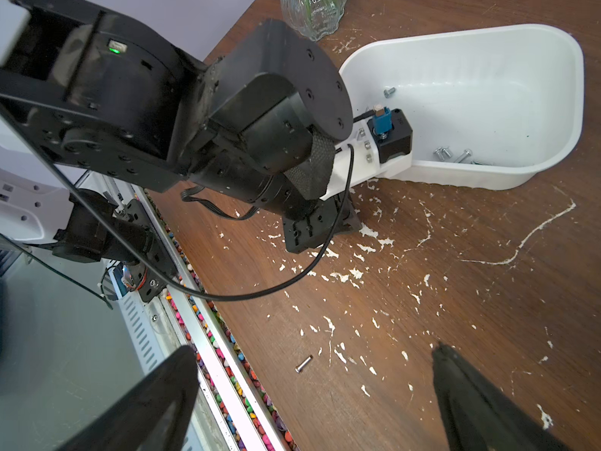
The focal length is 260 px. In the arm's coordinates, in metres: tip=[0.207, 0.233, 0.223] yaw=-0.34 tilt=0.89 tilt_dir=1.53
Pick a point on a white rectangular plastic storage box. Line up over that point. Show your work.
White rectangular plastic storage box: at (488, 94)
Going straight down, the gripper lands at: (379, 337)
Gap right in the picture ~ 0.157 m
Gap up in the picture ~ 0.263 m
Picture right, in the arm's axes = (cos(yaw), sin(yaw)) = (cos(-0.34), sin(-0.34)) = (0.943, -0.333)
Picture up, in the arm's axes = (-sin(yaw), cos(yaw)) = (0.333, 0.943)
Move = gap right * picture right + gap up * picture up = 0.157 * (0.943, -0.333) + 0.263 * (0.333, 0.943) = (0.236, 0.196) m
Target = tip + move = (0.207, 0.233) + (0.236, 0.196) = (0.443, 0.429) m
Length of the move = sqrt(0.236**2 + 0.196**2) = 0.307 m
Lined up before the move (within 0.02 m)? 0.307 >= 0.02, so no
